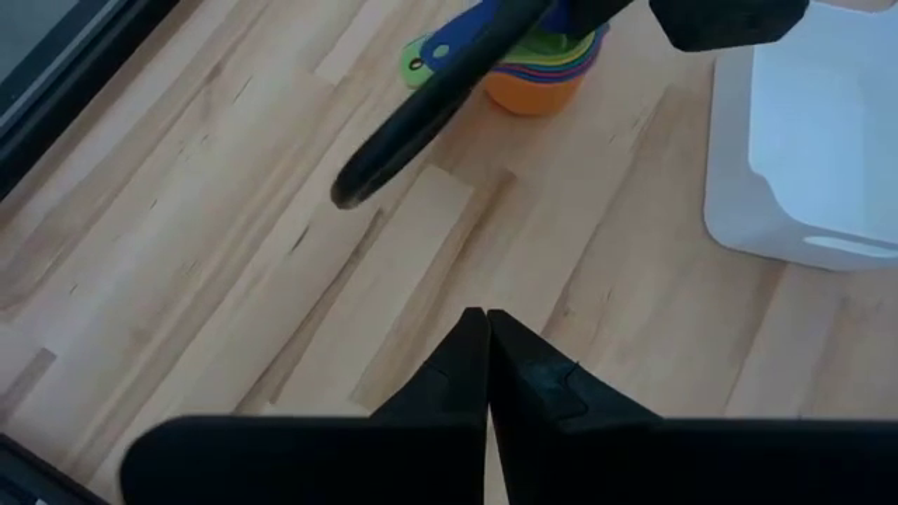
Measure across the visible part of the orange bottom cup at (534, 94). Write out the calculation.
Physical size ≈ 6.3 cm
Edges: (487, 93), (571, 96)
Size in the image = √((571 − 487)² + (96 − 93)²) = 84 px
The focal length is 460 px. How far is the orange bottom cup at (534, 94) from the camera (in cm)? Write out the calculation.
Distance = focal length × physical size ÷ size in the image = 460 × 6.3 ÷ 84 = 34.5 cm
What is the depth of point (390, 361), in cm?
31.2
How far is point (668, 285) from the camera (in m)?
0.33
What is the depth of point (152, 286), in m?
0.32
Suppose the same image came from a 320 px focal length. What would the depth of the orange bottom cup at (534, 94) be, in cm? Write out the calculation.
Distance = focal length × physical size ÷ size in the image = 320 × 6.3 ÷ 84 = 24.0 cm
